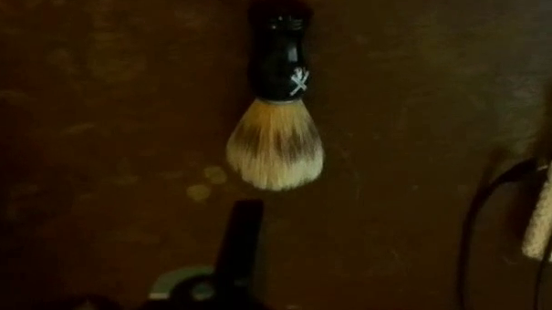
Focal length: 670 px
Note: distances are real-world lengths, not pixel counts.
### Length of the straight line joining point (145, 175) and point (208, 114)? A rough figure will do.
Around 6cm.

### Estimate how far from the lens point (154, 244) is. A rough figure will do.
The depth is 46cm.

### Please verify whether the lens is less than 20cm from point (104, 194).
no

